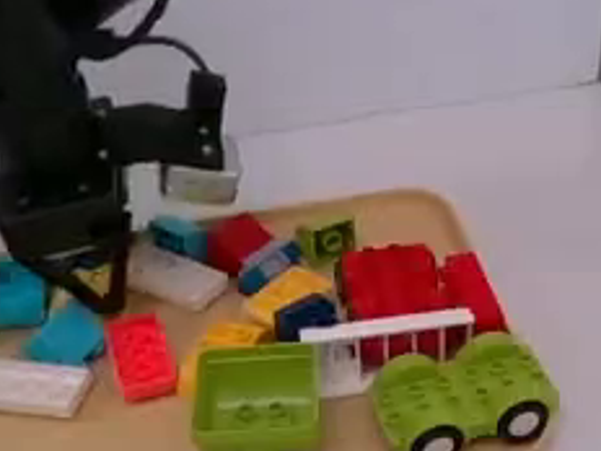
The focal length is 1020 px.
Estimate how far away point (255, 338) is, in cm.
59.4
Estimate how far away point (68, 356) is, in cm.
59.4
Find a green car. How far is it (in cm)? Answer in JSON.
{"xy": [493, 392], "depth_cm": 53.9}
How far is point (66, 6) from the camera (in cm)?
50.7
